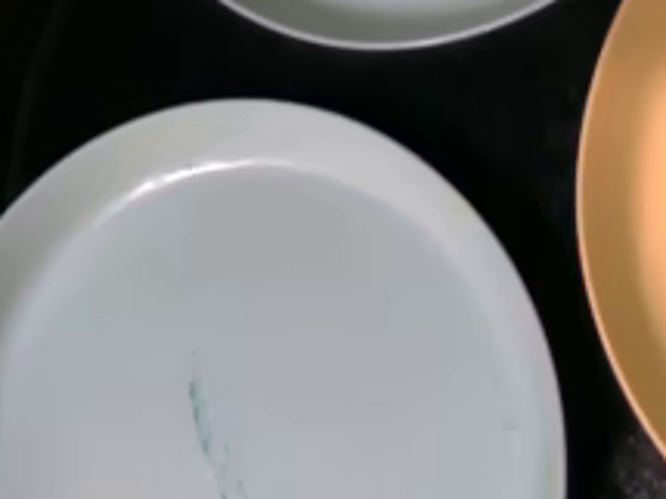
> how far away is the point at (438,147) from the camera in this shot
264 millimetres
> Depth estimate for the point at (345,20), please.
265 millimetres
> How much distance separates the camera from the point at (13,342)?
296 millimetres
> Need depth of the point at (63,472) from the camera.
288 millimetres
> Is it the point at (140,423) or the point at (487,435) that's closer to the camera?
the point at (487,435)
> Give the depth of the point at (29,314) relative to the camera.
295 millimetres
